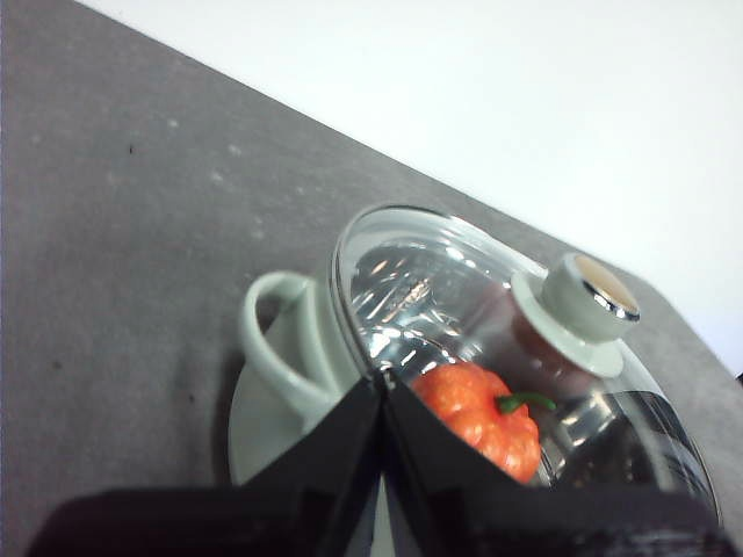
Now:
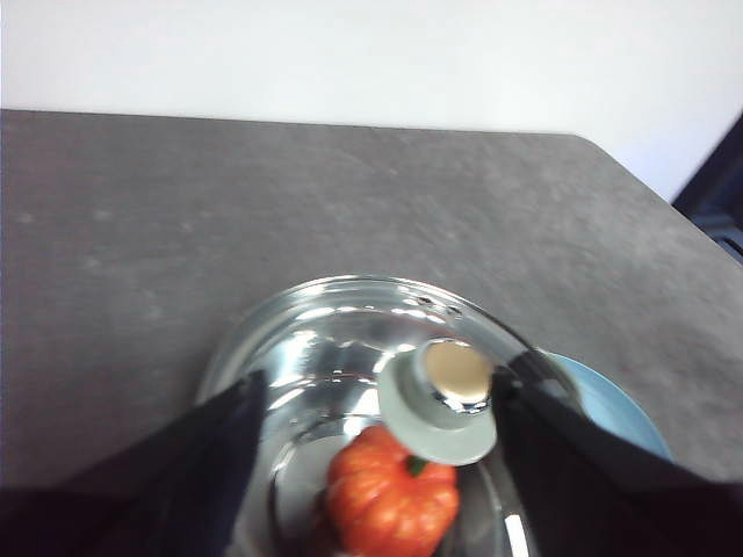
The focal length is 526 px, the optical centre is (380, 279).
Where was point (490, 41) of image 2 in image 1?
[599, 159]
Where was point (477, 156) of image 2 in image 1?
[556, 256]
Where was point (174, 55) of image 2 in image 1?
[336, 64]
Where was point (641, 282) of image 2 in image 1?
[698, 419]
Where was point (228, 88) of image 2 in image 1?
[365, 111]
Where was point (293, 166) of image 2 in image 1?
[398, 191]
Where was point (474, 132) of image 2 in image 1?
[555, 240]
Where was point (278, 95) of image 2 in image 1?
[402, 134]
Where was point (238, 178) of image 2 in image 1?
[351, 178]
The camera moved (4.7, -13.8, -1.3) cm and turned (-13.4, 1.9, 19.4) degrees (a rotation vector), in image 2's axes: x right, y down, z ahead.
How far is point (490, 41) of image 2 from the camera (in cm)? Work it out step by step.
In image 1: (599, 159)
Lens distortion: small
With the camera's turn undone = (599, 159) rotated by (13.4, -1.9, -19.4) degrees = (522, -48)
Disparity in y = -48 - 41 = -89 px
Pixels from centre = -48 - 279 = -327 px
Depth = (focal length * move down - pixels from centre * move ahead) / disparity = (526 * (-13.8) - (-327) * (-1.3)) / (-89) = (-7258.8 - 425.1) / (-89) = -7683.9 / (-89) = 86.3 cm
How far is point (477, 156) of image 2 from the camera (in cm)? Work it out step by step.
In image 1: (556, 256)
Lens distortion: small
With the camera's turn undone = (556, 256) rotated by (13.4, -1.9, -19.4) degrees = (506, 75)
Disparity in y = 75 - 156 = -81 px
Pixels from centre = 75 - 279 = -204 px
Depth = (focal length * move down - pixels from centre * move ahead) / disparity = (526 * (-13.8) - (-204) * (-1.3)) / (-81) = (-7258.8 - 265.2) / (-81) = -7524 / (-81) = 92.9 cm
